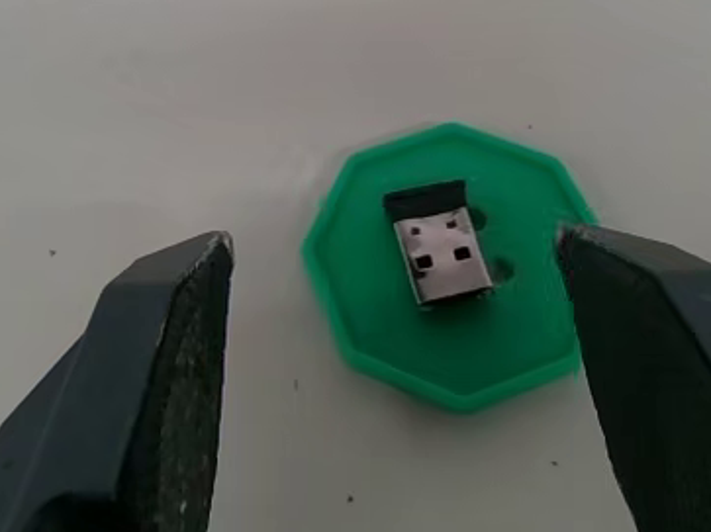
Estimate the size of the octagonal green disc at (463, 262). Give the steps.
Actual span ≈ 4.8 cm
Opposite edges: (327, 316), (590, 213)
Span in pixels = sqrt((590 - 327)^2 + (316 - 213)^2) = 282 px
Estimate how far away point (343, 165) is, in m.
0.139
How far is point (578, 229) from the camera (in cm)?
9.3
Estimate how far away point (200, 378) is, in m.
0.078
